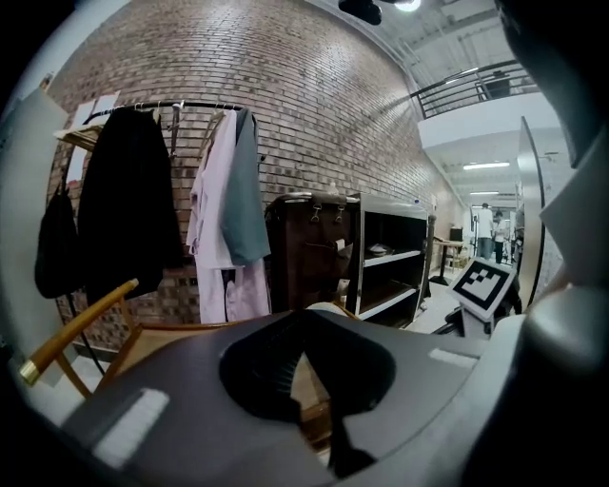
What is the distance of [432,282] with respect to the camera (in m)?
2.053

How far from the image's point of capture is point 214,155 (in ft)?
1.108

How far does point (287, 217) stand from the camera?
0.516m

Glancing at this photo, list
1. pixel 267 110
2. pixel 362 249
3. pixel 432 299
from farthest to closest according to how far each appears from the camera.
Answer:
pixel 432 299, pixel 267 110, pixel 362 249

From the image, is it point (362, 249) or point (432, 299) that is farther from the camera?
point (432, 299)

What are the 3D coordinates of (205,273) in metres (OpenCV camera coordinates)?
(-0.346, 0.111, 0.436)

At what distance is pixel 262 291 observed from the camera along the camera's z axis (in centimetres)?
47.7

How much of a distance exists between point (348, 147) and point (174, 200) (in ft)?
4.417

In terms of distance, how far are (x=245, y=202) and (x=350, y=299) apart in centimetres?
57.8

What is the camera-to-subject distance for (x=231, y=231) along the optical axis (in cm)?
34.1

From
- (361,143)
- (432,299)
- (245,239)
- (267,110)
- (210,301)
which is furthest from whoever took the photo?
(432,299)

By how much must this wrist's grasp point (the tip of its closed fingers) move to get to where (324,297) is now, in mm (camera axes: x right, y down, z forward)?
(70, 172, 446)

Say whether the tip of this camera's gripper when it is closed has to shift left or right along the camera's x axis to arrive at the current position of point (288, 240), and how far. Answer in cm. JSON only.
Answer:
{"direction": "left", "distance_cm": 6.6}

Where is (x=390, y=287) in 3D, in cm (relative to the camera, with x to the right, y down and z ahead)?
(66.7, 36.0, 99.2)

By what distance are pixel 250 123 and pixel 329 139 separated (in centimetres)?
88.3

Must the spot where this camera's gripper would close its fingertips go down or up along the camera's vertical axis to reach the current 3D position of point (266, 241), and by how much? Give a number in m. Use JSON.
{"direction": "up", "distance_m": 0.055}

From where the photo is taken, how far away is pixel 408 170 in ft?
5.566

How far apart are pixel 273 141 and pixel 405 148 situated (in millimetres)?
2027

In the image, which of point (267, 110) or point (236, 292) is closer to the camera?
point (236, 292)

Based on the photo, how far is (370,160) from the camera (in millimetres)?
1265

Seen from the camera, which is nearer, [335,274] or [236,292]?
[236,292]

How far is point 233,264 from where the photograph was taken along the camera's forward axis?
370 millimetres

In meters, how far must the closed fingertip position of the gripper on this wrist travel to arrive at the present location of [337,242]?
0.413

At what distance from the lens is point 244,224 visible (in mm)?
357

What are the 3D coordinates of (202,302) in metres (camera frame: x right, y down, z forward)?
(-0.375, 0.226, 0.439)

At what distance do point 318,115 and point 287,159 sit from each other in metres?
0.531

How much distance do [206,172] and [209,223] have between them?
159 millimetres
